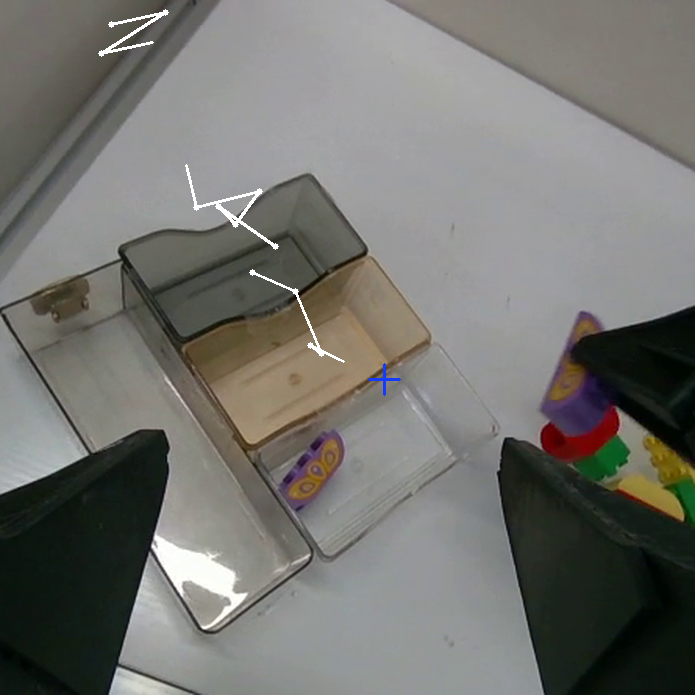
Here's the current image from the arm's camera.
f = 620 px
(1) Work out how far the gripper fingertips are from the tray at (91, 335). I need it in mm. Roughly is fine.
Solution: about 340 millimetres
